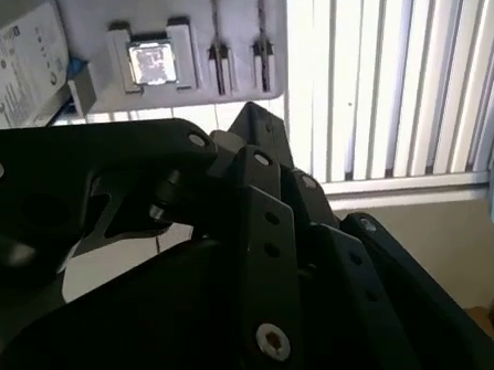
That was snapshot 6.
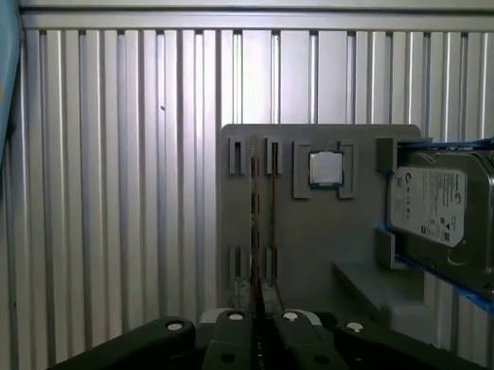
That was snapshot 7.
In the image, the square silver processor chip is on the right.
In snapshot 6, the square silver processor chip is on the left.
